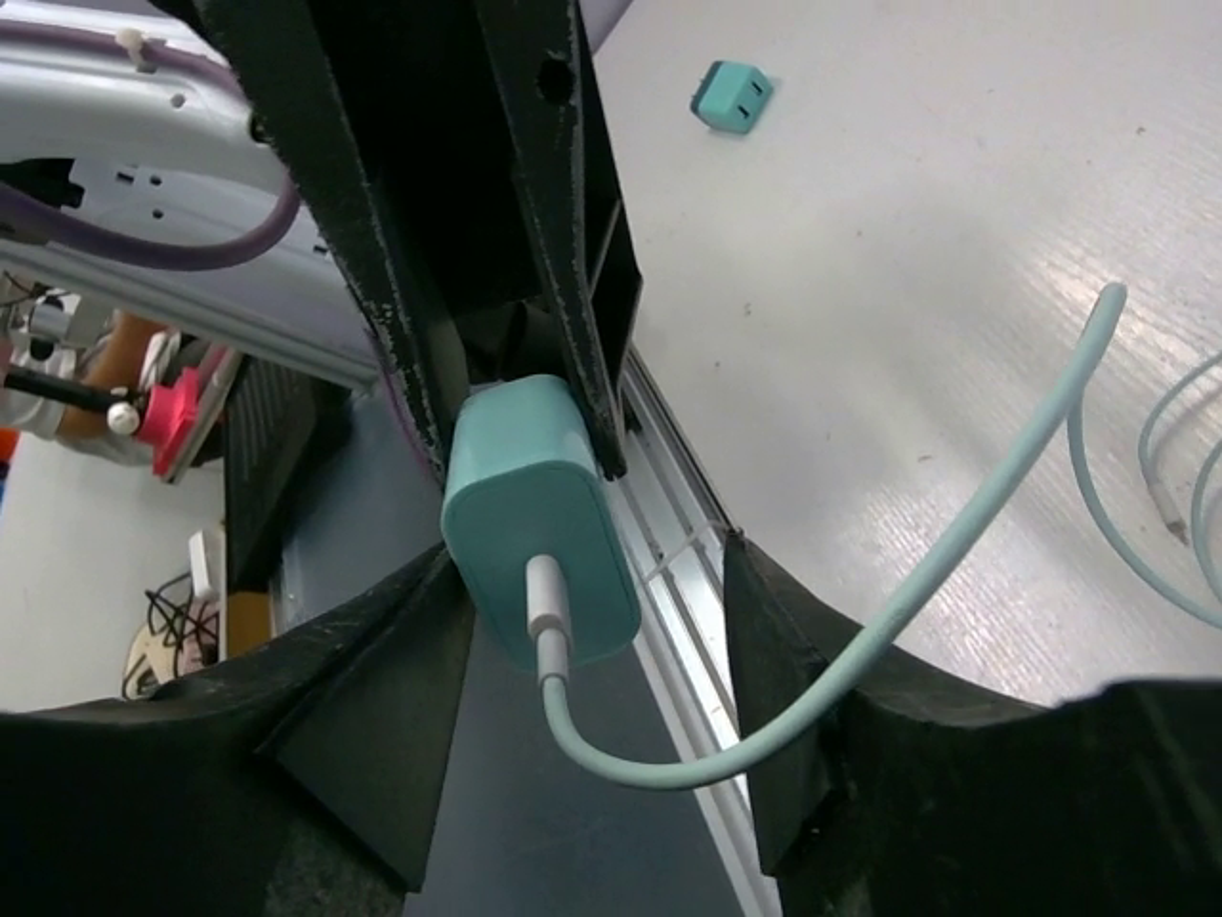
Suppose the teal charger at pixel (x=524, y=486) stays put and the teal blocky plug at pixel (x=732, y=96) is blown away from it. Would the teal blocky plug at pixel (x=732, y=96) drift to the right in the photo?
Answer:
yes
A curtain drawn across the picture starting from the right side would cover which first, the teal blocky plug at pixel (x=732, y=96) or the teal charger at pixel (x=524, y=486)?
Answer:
the teal blocky plug
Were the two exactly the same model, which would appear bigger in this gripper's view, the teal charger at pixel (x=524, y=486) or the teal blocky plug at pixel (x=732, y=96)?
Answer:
the teal charger
